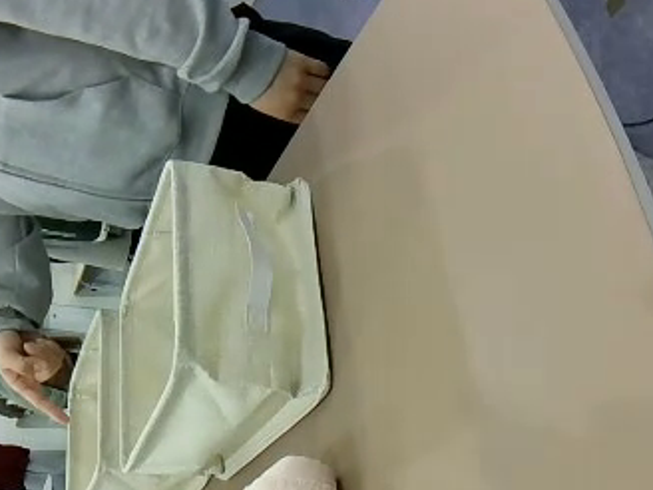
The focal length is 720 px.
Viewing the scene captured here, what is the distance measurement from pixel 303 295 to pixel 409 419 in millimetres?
169

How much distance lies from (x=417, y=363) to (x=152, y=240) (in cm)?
36.9

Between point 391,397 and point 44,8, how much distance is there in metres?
0.460

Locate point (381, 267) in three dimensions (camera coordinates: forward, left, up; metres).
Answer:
(0.534, -0.041, -0.016)

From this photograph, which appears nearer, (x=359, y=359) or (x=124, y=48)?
(x=359, y=359)

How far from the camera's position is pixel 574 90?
37.6 cm

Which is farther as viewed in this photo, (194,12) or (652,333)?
(194,12)

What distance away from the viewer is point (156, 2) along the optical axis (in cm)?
62.6

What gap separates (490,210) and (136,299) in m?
0.520

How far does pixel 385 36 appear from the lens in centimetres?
58.3

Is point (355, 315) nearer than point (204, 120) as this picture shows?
Yes

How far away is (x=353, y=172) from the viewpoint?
0.600 metres

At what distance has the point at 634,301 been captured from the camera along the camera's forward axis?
31.8cm

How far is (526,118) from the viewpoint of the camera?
1.347 ft

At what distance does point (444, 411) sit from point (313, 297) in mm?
196

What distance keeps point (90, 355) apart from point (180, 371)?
510 millimetres

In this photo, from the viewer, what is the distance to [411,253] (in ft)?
1.644

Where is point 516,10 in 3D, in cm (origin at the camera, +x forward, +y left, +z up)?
(43.0, -12.0, 14.8)

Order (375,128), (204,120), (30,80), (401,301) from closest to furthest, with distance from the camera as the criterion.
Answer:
(401,301) → (375,128) → (30,80) → (204,120)

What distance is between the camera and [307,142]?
69.4cm

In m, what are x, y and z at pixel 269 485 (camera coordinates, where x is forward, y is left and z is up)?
(0.508, 0.041, -0.176)

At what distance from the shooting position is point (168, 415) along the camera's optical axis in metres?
0.593

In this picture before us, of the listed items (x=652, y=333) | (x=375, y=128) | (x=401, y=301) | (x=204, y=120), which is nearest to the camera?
(x=652, y=333)
